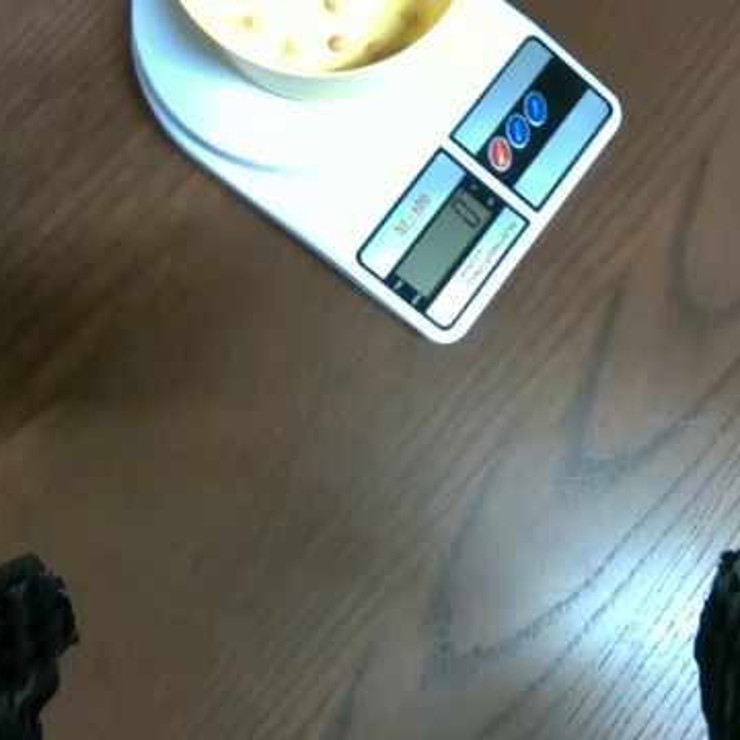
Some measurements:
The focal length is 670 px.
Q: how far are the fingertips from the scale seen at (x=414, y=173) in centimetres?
25

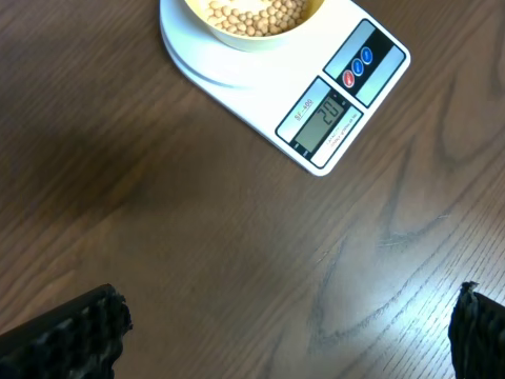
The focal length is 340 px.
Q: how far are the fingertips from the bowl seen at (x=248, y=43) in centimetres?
22

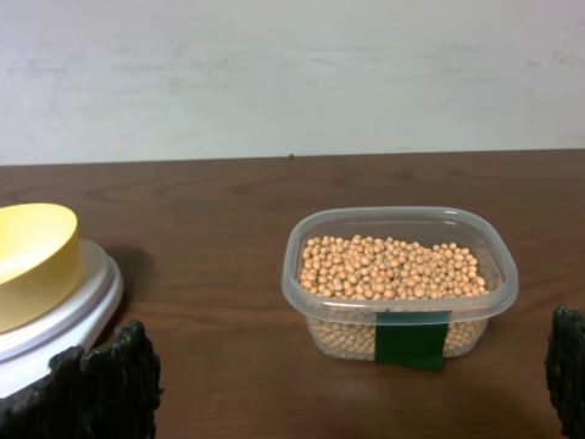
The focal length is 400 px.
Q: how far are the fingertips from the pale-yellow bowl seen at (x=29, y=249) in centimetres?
35

